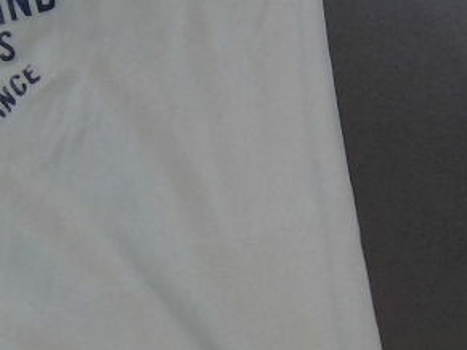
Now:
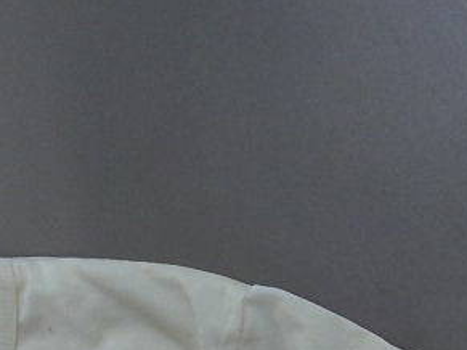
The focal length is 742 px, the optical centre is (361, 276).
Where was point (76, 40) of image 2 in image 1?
out of view
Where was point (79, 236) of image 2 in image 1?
out of view
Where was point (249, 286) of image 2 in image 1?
out of view
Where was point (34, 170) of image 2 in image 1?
out of view
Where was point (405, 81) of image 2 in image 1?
out of view
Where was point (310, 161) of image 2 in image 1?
out of view
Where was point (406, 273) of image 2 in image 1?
out of view
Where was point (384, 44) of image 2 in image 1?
out of view
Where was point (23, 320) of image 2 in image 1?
out of view
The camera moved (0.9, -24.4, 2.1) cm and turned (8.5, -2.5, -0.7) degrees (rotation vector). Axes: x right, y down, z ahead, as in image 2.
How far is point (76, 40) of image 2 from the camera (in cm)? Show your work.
In image 1: out of view, so can't triangulate
Depth by eye ≈ 35.0 cm
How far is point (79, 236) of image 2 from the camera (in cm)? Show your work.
In image 1: out of view, so can't triangulate
Depth by eye ≈ 33.5 cm
